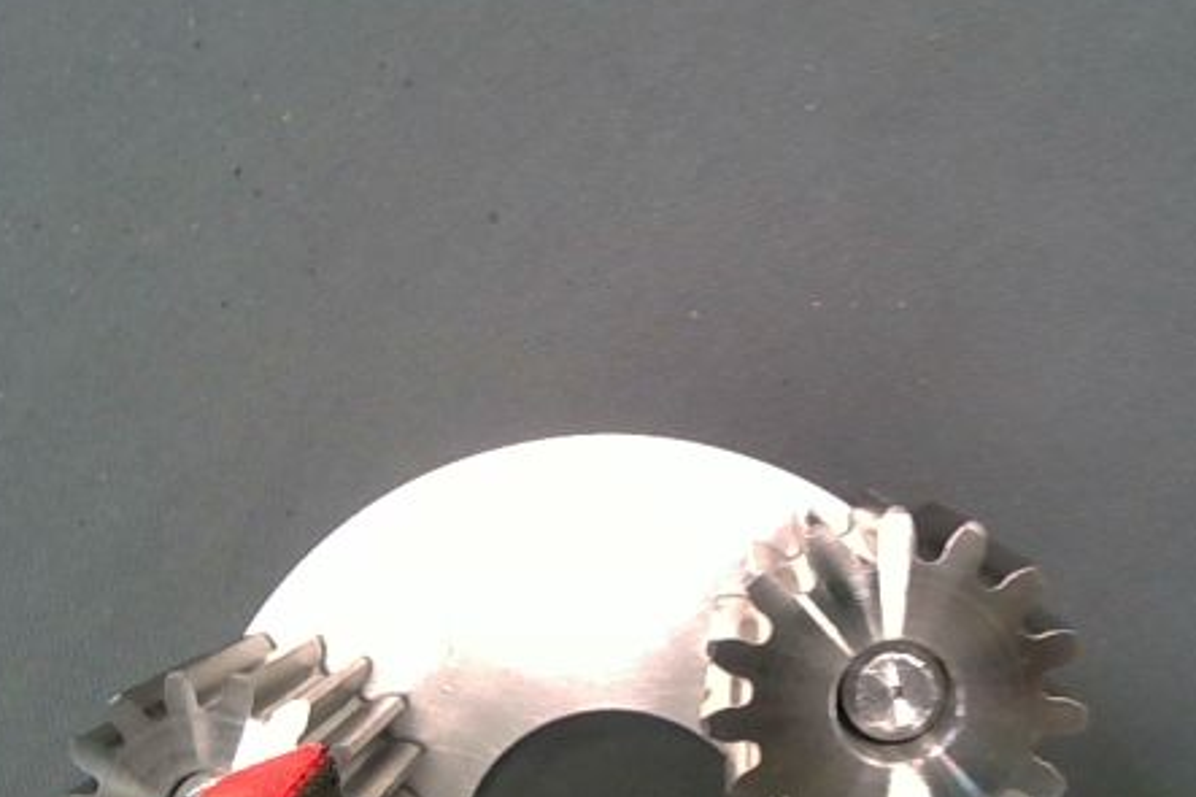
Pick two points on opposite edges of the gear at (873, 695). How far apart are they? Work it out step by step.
Real size ≈ 4.5 cm
Edge pixels: (708, 695), (1059, 695)
Size in pixels = 1059 - 708 = 351 px
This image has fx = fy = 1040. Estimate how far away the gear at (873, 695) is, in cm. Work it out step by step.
Depth = focal length * real size / size in pixels = 1040 * 4.5 / 351 = 13.3 cm
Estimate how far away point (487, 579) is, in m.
0.16
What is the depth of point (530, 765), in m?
0.17
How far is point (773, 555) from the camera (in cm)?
16.2
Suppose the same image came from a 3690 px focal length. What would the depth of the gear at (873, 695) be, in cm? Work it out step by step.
Depth = focal length * real size / size in pixels = 3690 * 4.5 / 351 = 47.3 cm
